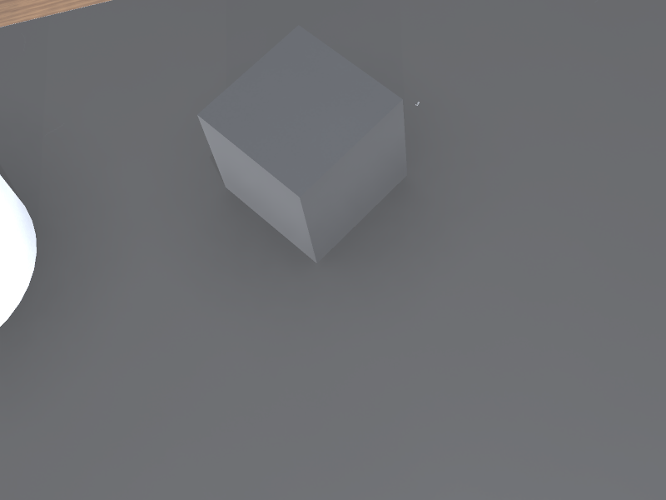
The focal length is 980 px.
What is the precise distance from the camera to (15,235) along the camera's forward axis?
0.325m

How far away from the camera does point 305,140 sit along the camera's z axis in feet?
0.978

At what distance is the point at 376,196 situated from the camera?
0.333m

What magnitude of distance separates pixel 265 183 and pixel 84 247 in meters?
0.078

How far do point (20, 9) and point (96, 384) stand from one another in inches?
52.14

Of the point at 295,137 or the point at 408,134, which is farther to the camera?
the point at 408,134

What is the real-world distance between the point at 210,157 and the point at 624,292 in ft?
0.497

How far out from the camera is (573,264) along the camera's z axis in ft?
1.052

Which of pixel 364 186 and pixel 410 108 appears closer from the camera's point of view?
pixel 364 186

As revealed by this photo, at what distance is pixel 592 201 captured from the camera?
0.330 meters

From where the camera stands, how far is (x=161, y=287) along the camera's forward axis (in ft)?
1.089

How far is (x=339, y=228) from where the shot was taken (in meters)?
0.326

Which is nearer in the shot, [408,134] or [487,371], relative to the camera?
[487,371]

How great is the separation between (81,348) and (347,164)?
109mm

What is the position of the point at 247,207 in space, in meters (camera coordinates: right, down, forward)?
(-0.030, -0.015, 0.343)

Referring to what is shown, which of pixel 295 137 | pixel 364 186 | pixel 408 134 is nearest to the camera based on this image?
pixel 295 137

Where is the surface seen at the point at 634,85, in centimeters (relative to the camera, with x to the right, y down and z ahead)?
(10.8, -5.9, 34.9)

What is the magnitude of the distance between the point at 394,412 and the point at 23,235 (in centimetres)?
13.9

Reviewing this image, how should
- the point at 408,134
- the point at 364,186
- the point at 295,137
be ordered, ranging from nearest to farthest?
the point at 295,137 < the point at 364,186 < the point at 408,134

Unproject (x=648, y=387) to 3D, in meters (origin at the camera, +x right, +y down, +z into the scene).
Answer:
(0.097, 0.042, 0.300)

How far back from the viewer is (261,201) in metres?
0.324

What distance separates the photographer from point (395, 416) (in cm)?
30.4

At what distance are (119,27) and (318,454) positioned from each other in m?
0.189
